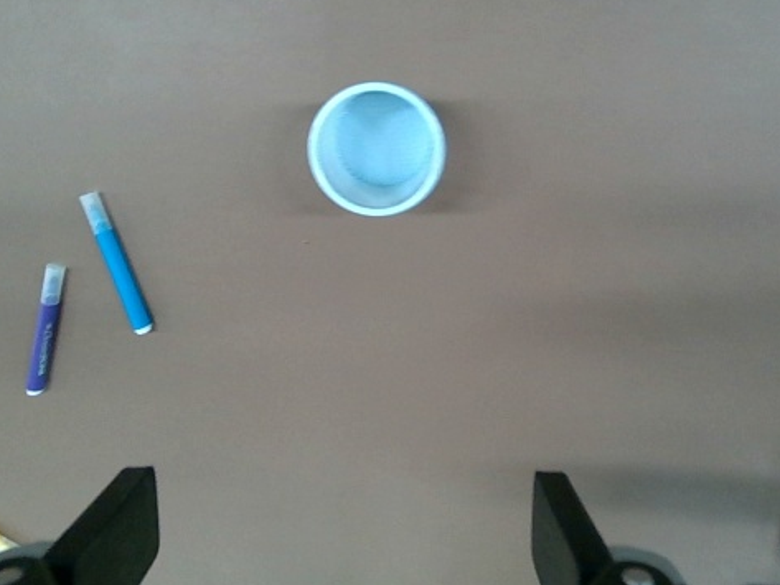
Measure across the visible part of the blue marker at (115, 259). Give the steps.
Real size ~ 13.1 cm
Endpoints: (88, 193), (145, 331)
Size in pixels = sqrt((145 - 88)**2 + (331 - 193)**2) = 149 px
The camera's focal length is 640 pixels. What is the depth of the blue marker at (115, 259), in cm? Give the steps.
Distance = focal length * real size / size in pixels = 640 * 13.1 / 149 = 56.3 cm
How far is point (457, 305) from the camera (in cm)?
55.6
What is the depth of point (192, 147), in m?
0.533
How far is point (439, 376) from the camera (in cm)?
57.4
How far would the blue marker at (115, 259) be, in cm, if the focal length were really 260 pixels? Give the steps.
Distance = focal length * real size / size in pixels = 260 * 13.1 / 149 = 22.9 cm
